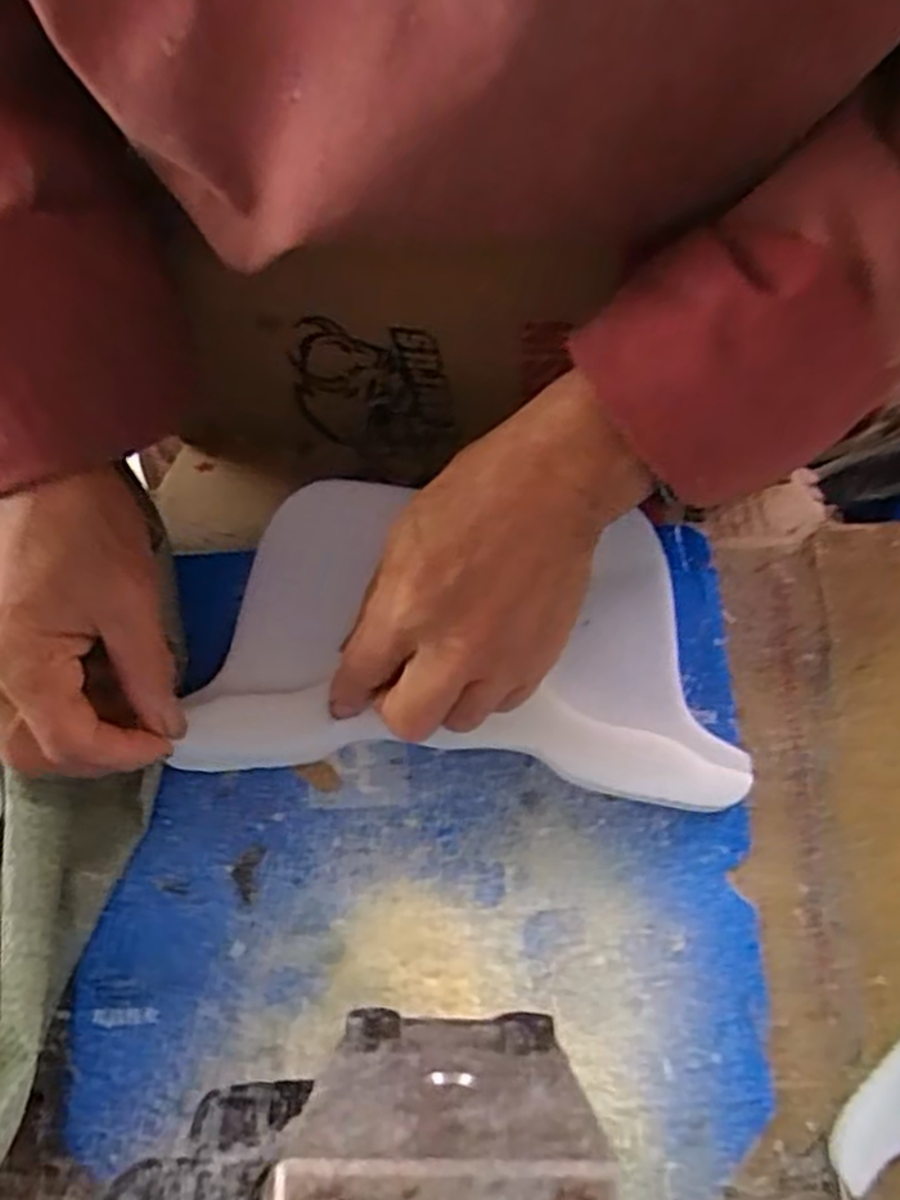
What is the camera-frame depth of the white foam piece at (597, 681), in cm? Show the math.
Edge pixels: (185, 713), (750, 757)
Physical size parallel to the image plane ≈ 26.1 cm
Size in the image = √((750 − 185)² + (757 − 713)²) = 567 px
Focal length ≈ 890 px
Depth = focal length × physical size ÷ size in the image = 890 × 26.1 ÷ 567 = 41.0 cm
